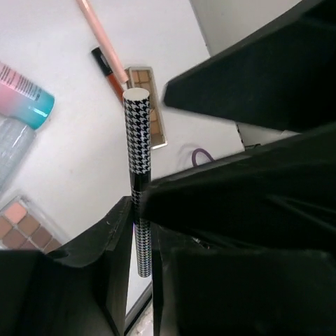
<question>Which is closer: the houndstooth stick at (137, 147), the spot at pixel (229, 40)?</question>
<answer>The houndstooth stick at (137, 147).</answer>
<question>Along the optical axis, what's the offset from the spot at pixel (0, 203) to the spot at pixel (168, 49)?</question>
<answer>205 mm farther.</answer>
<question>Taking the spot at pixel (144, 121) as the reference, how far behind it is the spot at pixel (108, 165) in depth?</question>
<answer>Looks like 281 mm.</answer>
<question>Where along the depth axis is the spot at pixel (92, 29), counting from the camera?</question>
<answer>Maybe 369 mm.</answer>
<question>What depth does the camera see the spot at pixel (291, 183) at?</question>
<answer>That's 63 mm.</answer>
